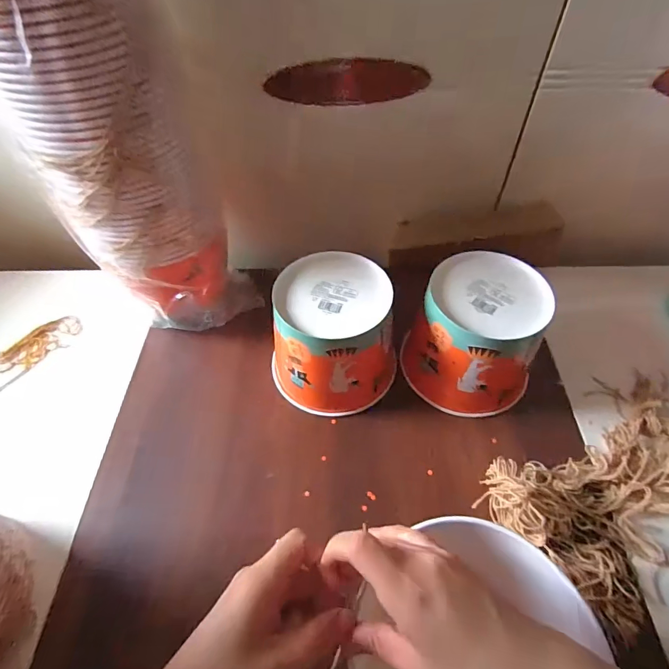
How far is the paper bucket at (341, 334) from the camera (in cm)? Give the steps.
Edges: (334, 251), (334, 417)
Physical size ≈ 20.1 cm
Size in pixels = 417 − 251 = 166 px
Focal length ≈ 410 px
Depth = focal length × physical size / size in pixels = 410 × 20.1 / 166 = 49.6 cm
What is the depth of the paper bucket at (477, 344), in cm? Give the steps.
Edges: (507, 255), (446, 413)
Physical size ≈ 20.0 cm
Size in pixels = √((507 − 446)² + (413 − 255)²) = 169 px
Depth = focal length × physical size / size in pixels = 410 × 20.0 / 169 = 48.5 cm
